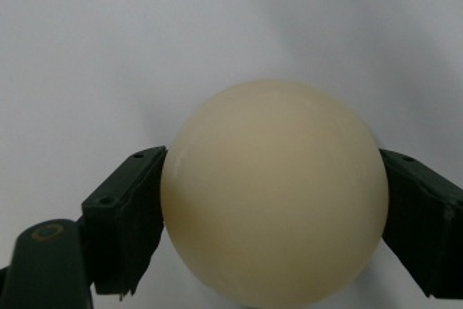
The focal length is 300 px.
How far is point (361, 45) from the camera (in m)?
0.111
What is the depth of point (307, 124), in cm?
7.6
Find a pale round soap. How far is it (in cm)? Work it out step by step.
Position in the image: (273, 180)
Opposite edges: (161, 193), (387, 193)
Span in the image = 387 - 161 = 226 px
Physical span ~ 6.1 cm
Depth = focal length * physical span / span in the image = 300 * 6.1 / 226 = 8.1 cm
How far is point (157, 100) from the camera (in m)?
0.113
